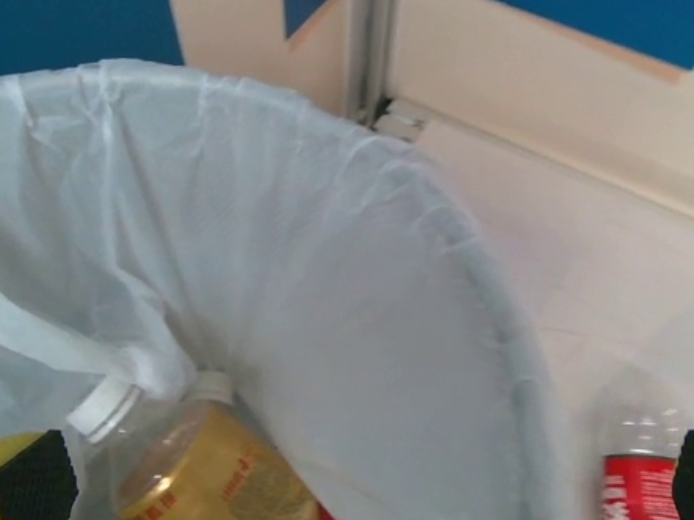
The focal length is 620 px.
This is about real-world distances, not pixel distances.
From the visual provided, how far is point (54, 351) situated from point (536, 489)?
0.209 meters

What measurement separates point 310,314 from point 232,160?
76 mm

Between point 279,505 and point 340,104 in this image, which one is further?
point 340,104

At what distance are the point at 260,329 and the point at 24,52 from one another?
0.537ft

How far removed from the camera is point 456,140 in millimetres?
596

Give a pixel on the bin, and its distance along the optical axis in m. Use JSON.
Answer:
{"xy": [390, 195], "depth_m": 0.213}

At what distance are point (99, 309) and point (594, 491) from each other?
1.122 ft

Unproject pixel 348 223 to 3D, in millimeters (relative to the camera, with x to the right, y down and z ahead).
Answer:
(1, -14, 235)

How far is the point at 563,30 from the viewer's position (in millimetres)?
496

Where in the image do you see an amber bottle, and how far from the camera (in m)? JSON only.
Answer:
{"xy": [195, 476], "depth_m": 0.282}

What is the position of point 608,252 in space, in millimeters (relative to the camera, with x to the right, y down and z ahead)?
(227, -6, 529)

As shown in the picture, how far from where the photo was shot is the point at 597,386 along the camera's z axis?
0.462 meters

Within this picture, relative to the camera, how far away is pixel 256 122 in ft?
0.758

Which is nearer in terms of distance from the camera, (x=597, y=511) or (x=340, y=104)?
(x=597, y=511)

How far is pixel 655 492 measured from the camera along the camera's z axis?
37.3 cm

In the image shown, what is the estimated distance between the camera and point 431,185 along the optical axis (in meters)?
0.204

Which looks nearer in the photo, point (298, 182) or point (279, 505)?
point (298, 182)

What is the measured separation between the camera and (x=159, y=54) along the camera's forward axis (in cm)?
34.4

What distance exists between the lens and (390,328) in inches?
9.36
